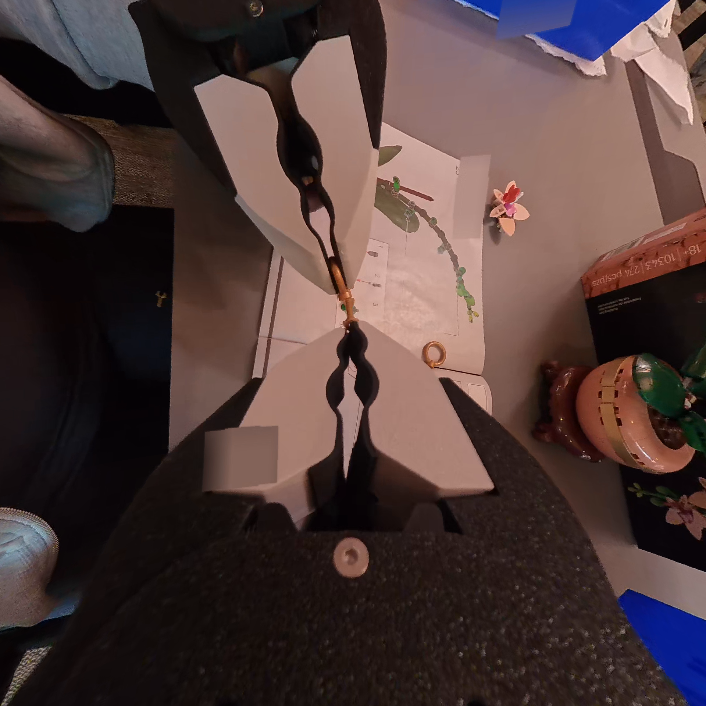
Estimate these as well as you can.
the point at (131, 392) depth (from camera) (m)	0.278
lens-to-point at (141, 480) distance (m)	0.252
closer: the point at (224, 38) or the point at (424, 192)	point at (224, 38)
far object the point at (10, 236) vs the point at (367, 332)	point at (10, 236)
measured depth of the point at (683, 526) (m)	0.241
